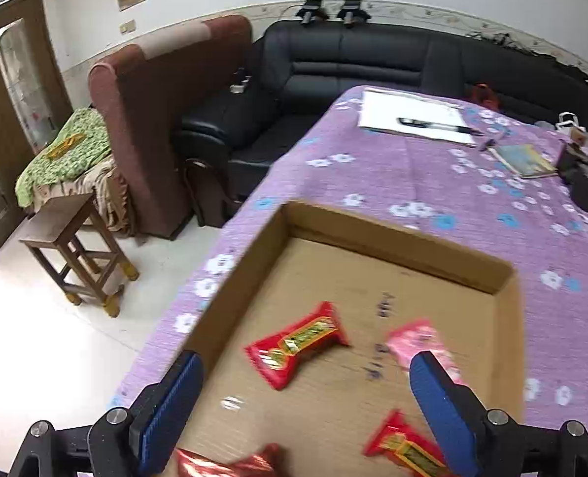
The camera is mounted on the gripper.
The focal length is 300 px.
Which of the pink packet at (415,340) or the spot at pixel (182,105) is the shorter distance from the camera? The pink packet at (415,340)
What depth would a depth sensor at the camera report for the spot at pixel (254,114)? 48.2 inches
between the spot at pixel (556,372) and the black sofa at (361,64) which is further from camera The black sofa at (361,64)
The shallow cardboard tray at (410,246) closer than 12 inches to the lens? Yes
